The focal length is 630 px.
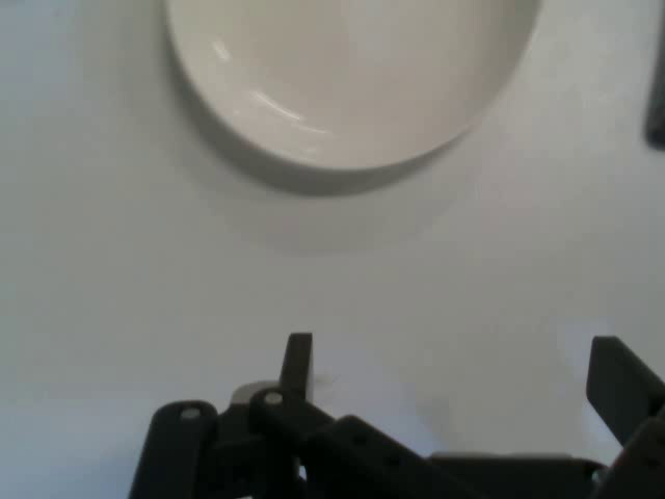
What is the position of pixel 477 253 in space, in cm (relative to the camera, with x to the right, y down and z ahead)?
(7.5, 0.2, 32.8)

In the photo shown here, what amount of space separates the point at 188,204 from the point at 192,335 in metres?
0.070

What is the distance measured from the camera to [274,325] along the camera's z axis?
1.088ft

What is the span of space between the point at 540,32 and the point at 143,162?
22.0cm

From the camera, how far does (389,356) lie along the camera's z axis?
0.329 m

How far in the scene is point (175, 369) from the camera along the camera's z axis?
333 millimetres

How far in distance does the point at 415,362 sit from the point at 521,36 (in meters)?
0.172

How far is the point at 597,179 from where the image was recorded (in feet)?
1.073

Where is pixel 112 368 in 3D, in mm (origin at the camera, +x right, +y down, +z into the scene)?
(-117, 63, 335)

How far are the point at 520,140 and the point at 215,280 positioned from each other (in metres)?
0.176

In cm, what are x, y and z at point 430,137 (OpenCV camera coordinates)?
(4.9, -5.5, 31.4)

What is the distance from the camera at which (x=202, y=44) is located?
31.9cm

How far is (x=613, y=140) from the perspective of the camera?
32.8cm

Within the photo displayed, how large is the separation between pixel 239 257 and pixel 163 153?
0.226 ft

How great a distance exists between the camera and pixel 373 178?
33.3 cm

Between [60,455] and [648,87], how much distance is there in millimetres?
362

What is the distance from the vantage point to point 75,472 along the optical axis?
33.4 cm

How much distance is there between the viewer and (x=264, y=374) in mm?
331
